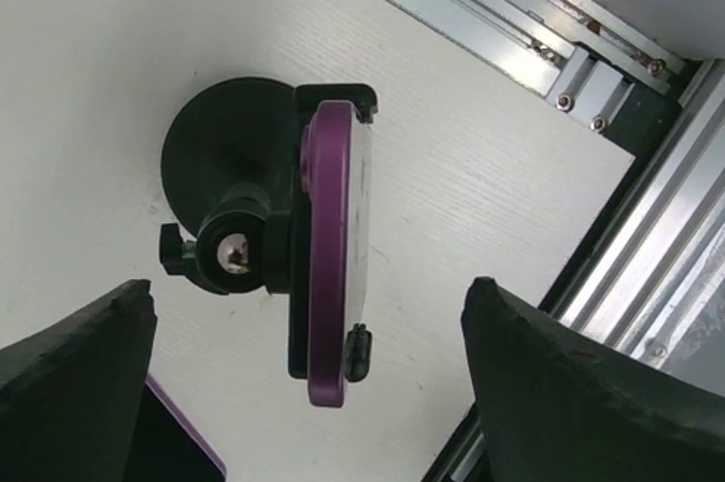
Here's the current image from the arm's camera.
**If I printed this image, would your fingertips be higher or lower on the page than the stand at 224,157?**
Lower.

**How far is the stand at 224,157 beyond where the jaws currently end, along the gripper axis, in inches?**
7.5 in.

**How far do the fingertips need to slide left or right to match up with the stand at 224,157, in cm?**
Left: 5.3 cm.

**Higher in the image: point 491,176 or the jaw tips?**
Point 491,176.

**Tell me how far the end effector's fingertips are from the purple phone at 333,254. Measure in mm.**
13 mm.

